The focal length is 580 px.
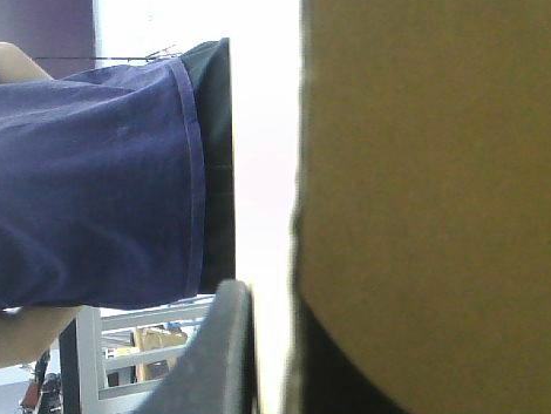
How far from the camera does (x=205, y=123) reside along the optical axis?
2.692 feet

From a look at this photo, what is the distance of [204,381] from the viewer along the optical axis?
0.08m

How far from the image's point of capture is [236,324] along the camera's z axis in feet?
0.32

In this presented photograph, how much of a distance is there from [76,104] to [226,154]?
22.8 cm

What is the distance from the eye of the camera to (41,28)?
464.6cm

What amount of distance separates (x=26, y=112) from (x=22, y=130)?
0.06 m

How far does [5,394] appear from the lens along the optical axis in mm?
4038

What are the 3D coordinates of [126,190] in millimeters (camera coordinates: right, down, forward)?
(-202, -22, 779)

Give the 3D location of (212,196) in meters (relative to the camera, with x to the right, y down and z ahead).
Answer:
(-0.090, -0.015, 0.827)

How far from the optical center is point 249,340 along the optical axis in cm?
9.7

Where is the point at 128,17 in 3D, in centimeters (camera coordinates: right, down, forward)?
(-124.1, -160.5, 477.4)

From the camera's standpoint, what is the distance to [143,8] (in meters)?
4.82

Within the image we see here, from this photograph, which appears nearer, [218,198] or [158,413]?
[158,413]

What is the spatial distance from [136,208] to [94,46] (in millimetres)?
4404

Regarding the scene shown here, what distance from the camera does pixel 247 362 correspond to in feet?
0.30

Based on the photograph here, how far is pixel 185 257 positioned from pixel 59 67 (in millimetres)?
4330

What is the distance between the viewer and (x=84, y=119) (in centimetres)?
78.0

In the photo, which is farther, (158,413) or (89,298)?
(89,298)

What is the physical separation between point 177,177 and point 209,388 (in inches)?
28.96

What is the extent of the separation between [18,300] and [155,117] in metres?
0.32
